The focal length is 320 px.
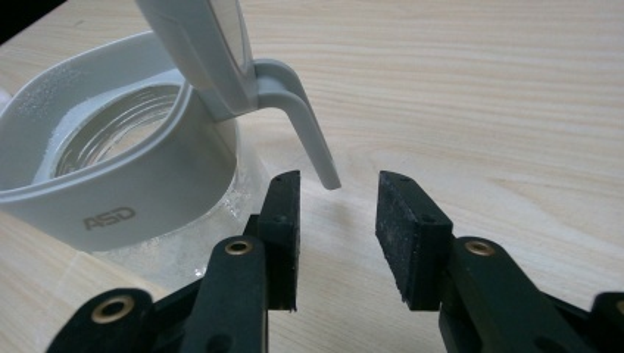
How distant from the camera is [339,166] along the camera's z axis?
200mm

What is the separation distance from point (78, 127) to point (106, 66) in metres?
0.028

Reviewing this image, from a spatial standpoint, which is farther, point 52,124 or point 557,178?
point 557,178

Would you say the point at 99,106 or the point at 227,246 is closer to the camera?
the point at 227,246

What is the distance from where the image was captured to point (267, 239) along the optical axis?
0.241 ft

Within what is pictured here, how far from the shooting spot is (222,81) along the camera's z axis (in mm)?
91

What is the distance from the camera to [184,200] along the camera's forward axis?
0.105m

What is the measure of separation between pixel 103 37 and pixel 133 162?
418 millimetres

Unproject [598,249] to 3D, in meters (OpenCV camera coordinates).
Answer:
(0.128, 0.033, 0.142)

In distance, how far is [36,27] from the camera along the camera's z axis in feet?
1.582

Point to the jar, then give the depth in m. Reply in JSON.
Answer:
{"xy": [111, 199], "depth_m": 0.091}

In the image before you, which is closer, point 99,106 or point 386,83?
point 99,106

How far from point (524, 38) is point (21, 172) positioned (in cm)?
29.8

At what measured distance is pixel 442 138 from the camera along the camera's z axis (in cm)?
19.5

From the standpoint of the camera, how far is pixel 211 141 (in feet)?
0.349

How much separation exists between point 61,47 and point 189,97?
1.494 ft

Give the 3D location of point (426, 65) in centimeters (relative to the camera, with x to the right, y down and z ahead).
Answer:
(8.5, -8.2, 23.6)

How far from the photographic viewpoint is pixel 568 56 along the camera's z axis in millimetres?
210
